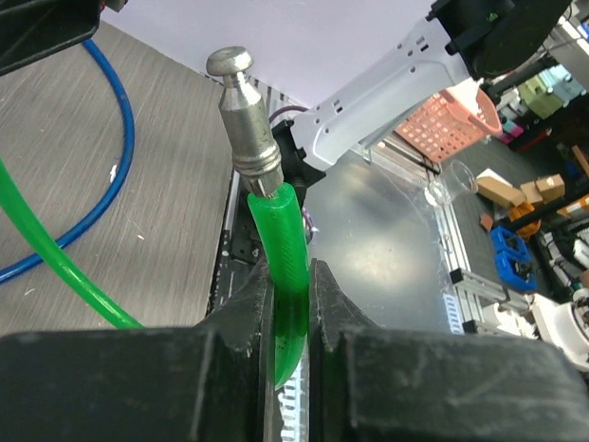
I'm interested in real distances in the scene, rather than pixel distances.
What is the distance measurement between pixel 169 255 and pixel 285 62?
1.496ft

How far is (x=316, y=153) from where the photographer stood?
43.7cm

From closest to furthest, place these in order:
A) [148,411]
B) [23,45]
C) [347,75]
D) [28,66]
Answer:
[148,411], [23,45], [28,66], [347,75]

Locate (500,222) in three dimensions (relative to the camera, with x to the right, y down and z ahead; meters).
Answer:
(1.738, 0.012, 3.123)

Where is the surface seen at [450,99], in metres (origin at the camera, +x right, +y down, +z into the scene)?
(0.361, -0.283, 0.861)

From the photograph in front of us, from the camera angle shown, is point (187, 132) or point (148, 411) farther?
point (187, 132)

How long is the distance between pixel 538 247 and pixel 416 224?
313.6 centimetres

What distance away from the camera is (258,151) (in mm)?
82

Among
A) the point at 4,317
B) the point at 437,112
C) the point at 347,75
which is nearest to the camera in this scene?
the point at 4,317

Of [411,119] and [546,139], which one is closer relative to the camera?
[411,119]

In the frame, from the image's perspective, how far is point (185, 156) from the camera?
1.793 feet

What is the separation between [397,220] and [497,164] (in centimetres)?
367.2

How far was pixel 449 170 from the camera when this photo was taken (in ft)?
2.752

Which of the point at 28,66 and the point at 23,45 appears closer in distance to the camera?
the point at 23,45

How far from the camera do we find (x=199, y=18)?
0.646 m

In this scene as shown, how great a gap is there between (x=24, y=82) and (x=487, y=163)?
3994mm

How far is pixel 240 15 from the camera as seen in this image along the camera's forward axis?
2.105ft

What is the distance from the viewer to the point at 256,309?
92 mm

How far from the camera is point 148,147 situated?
516 mm

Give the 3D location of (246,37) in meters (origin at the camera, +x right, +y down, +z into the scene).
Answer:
(-0.088, -0.333, 0.674)

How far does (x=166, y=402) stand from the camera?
0.032 metres

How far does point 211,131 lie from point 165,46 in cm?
18.8

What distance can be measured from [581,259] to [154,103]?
3830 millimetres
